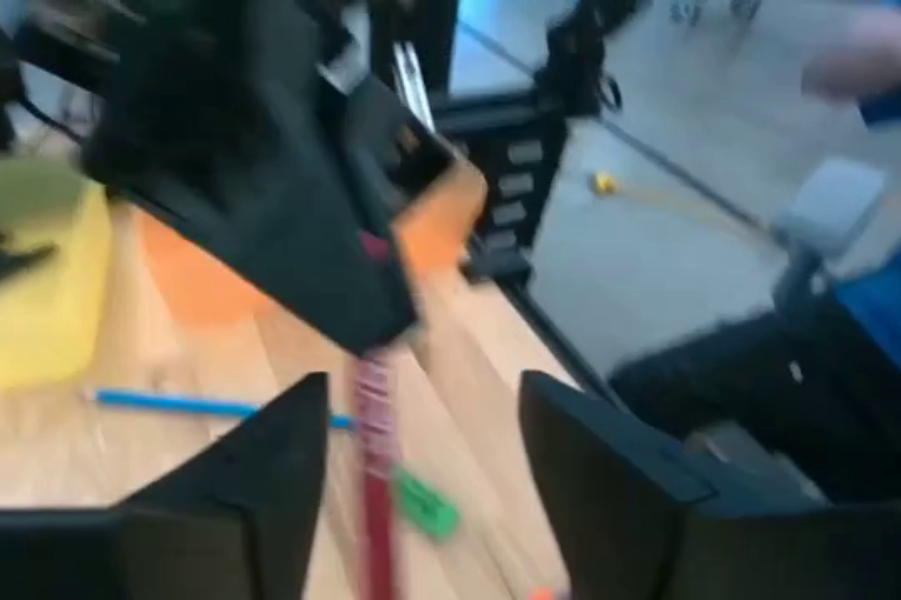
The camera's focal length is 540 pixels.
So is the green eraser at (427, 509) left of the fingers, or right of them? right
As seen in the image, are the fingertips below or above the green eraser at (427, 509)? above
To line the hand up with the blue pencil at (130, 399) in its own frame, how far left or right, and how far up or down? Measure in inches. 6 inches left / 4 inches down
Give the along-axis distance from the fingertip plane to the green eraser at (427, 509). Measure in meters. ~0.14 meters
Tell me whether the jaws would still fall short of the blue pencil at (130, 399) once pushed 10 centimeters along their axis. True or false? true
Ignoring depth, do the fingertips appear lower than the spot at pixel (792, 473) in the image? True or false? false
